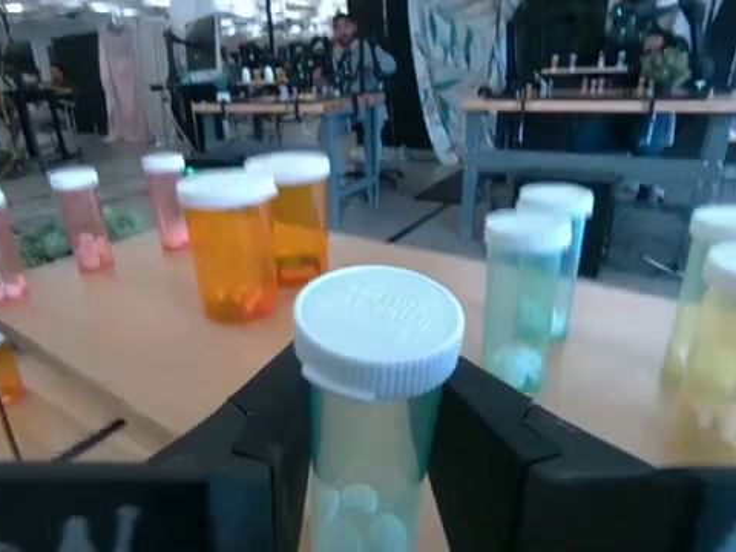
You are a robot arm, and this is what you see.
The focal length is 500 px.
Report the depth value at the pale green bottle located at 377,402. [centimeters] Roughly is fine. The camera is 8 cm from the pale green bottle located at 377,402.
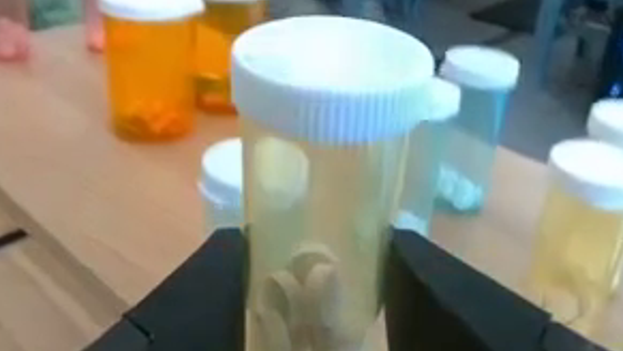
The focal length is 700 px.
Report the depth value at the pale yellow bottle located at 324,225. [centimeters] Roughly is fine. The camera is 10 cm from the pale yellow bottle located at 324,225.
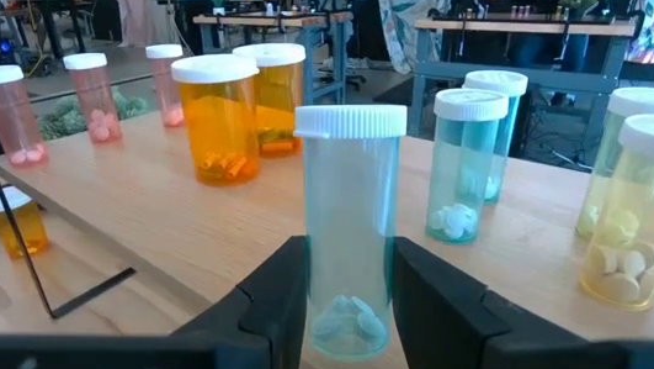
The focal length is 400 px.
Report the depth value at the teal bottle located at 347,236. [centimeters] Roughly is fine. The camera is 10 cm from the teal bottle located at 347,236.
